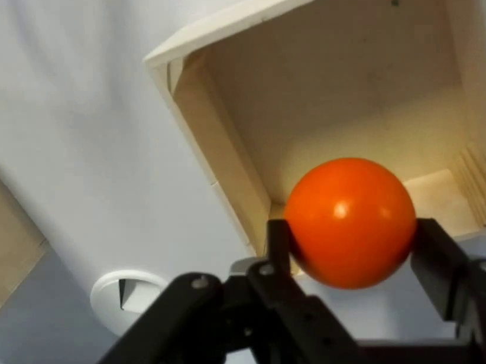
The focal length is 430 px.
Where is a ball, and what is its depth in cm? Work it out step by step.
Position in the image: (349, 221)
Edge pixels: (336, 159), (366, 287)
Apparent span = √((366 - 336)² + (287 - 159)²) = 131 px
Real span ≈ 4.9 cm
Distance from the camera = focal length · real span / apparent span = 430 · 4.9 / 131 = 16.1 cm
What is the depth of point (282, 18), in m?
0.22
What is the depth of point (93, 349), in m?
0.38
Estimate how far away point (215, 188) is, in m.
0.20
